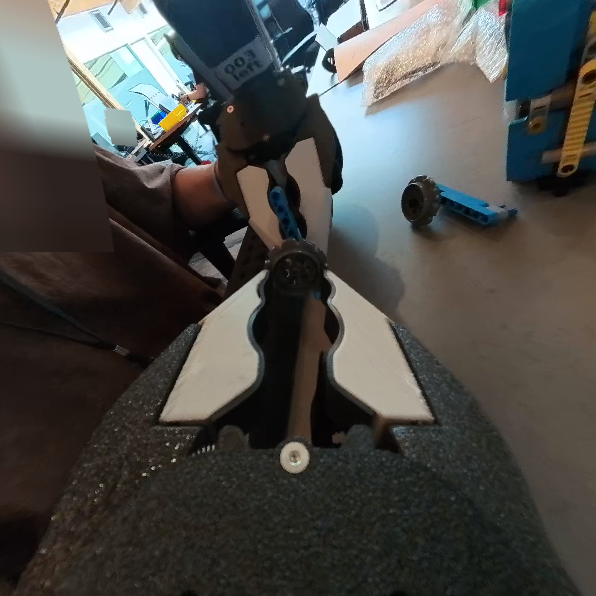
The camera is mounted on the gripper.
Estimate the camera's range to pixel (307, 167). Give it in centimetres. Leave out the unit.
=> 17.9
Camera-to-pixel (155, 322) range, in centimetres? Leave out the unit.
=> 31.4
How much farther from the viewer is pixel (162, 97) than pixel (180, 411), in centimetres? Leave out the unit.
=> 304.1
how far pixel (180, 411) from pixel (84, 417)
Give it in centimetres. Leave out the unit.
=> 25.0
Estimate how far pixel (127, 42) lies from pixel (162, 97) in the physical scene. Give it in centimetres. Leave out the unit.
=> 310.3
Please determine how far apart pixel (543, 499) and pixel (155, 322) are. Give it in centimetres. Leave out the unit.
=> 35.5
